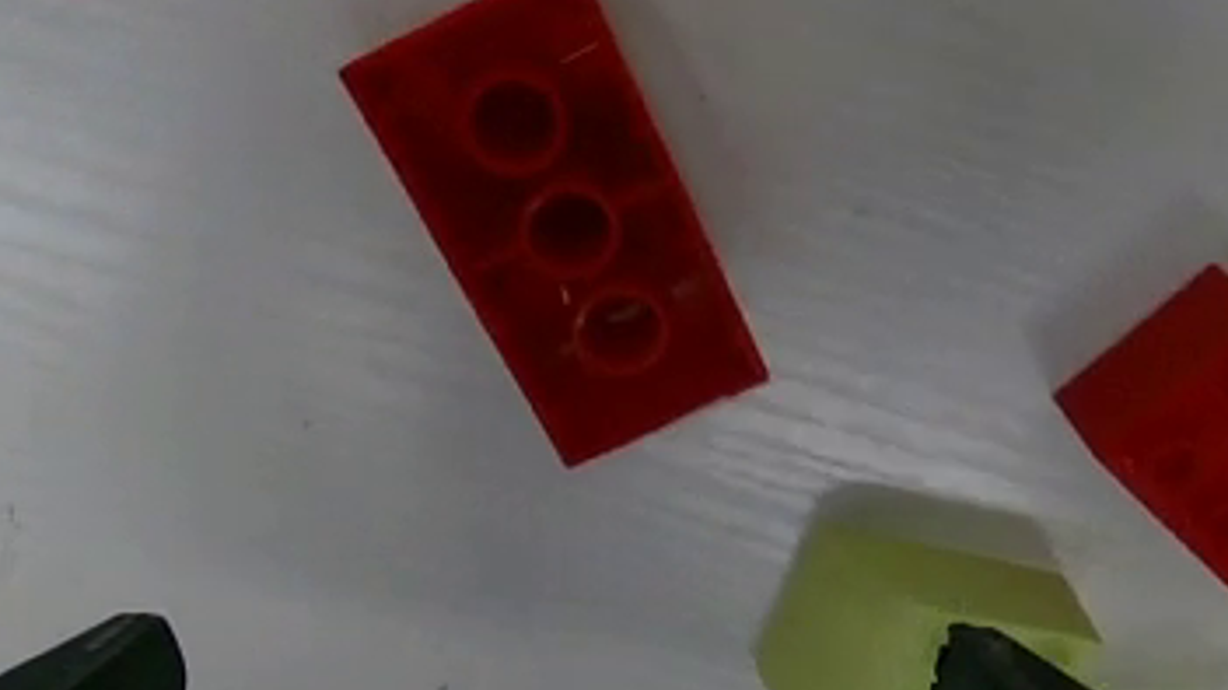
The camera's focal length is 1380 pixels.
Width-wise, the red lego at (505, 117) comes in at 0.031 m.
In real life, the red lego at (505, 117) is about 0.062 m long.
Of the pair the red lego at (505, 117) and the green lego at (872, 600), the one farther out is the green lego.
